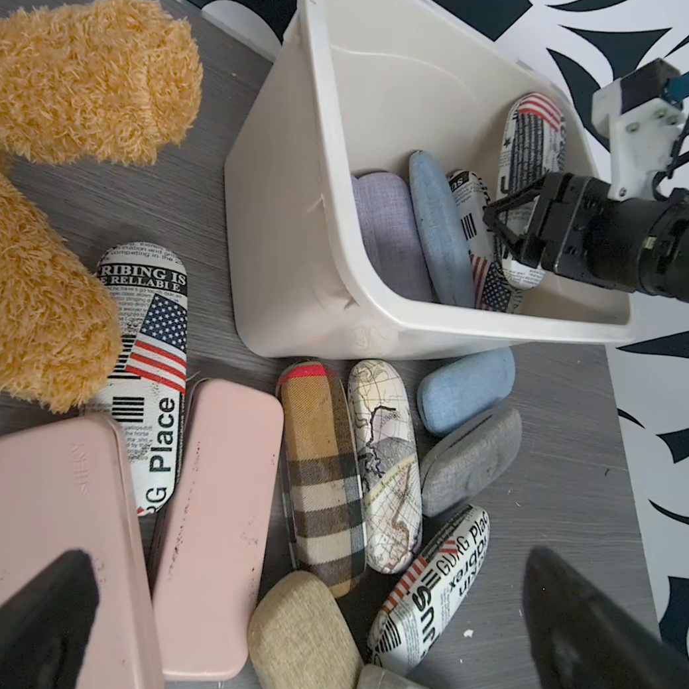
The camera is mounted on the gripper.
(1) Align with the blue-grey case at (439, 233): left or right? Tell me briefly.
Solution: Right, I think.
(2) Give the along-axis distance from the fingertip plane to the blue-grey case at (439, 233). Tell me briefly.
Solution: Approx. 307mm.
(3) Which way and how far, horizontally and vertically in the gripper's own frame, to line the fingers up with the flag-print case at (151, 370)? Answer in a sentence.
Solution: It's 91mm to the left and 60mm down in the gripper's frame.
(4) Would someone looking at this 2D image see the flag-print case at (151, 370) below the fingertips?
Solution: No.
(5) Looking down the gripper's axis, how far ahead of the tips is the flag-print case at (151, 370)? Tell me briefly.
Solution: Looks like 172mm.
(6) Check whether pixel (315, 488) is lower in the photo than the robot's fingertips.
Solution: No.
